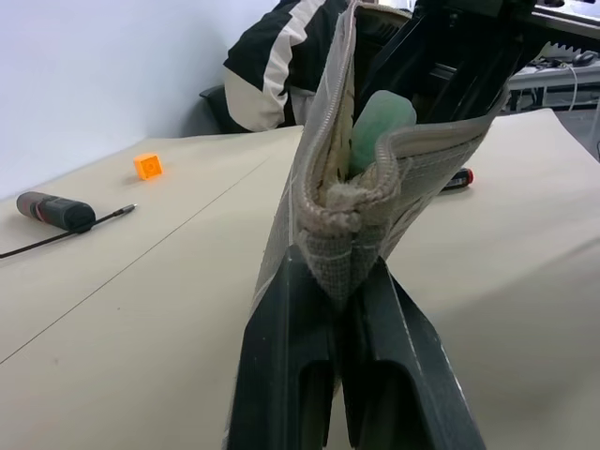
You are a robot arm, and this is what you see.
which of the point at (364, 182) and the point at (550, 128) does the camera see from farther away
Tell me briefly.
The point at (550, 128), I'd say.
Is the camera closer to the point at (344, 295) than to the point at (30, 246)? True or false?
true
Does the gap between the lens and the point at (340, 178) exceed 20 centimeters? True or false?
false
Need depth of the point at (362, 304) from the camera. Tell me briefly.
Looks like 6.4 centimeters.
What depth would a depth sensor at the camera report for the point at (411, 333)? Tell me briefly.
Roughly 6.0 centimeters from the viewpoint.
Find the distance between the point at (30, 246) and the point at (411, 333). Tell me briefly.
Straight line: 44.3 centimeters.
